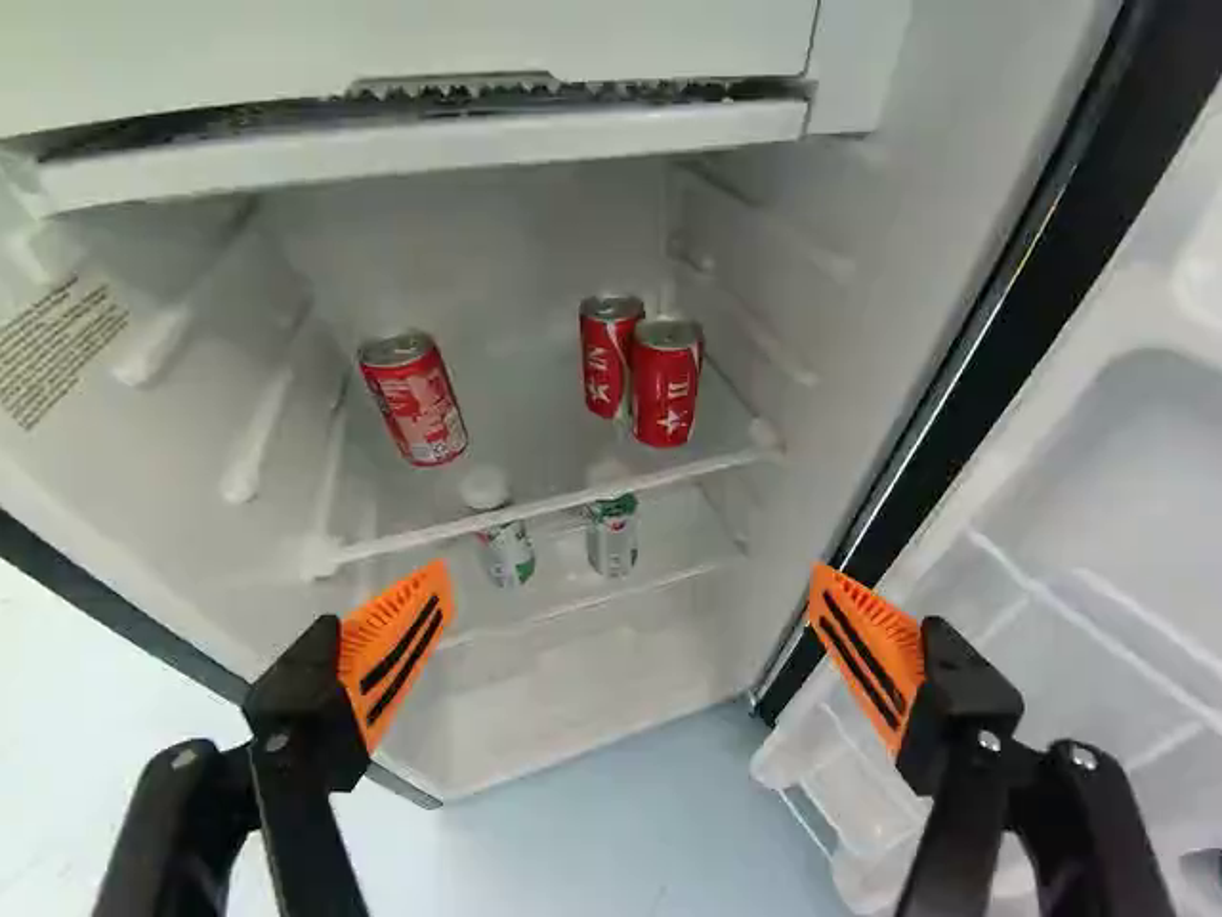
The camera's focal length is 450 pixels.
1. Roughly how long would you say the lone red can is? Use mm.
106
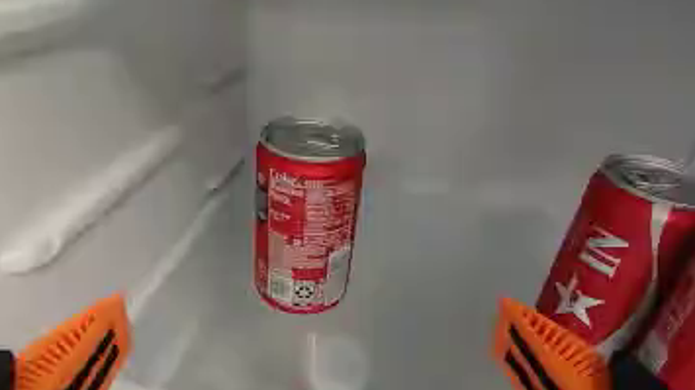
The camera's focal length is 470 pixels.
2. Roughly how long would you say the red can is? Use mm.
109
